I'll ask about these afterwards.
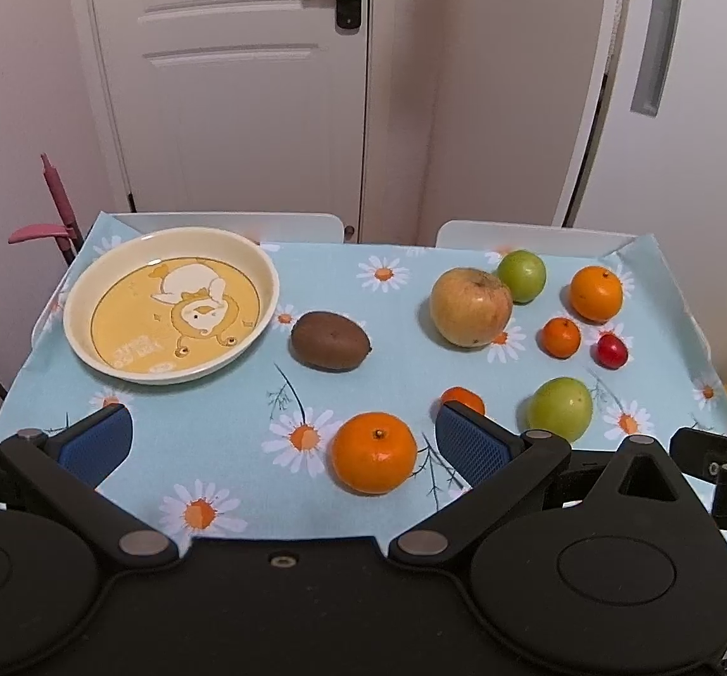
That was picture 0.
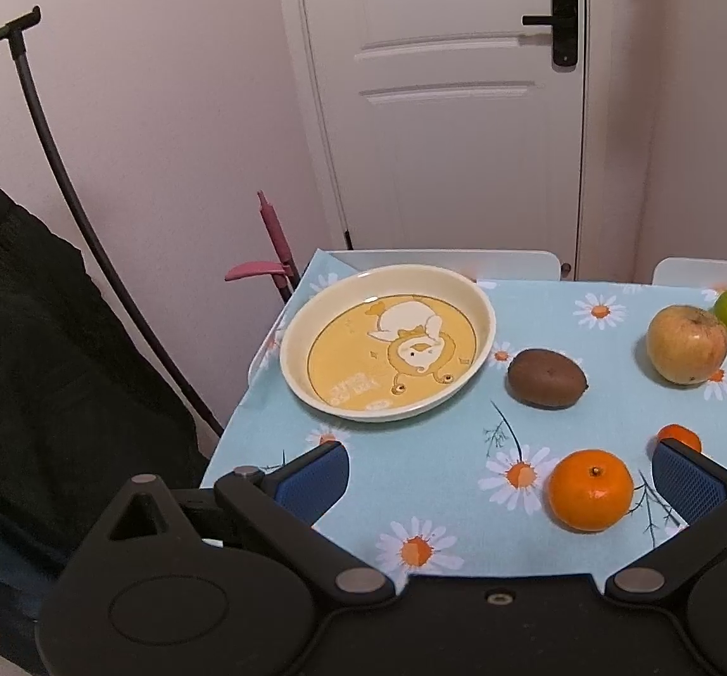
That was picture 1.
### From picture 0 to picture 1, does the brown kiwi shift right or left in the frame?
right

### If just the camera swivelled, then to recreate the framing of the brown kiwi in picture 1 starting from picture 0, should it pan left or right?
left

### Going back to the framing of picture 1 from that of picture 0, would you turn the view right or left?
left

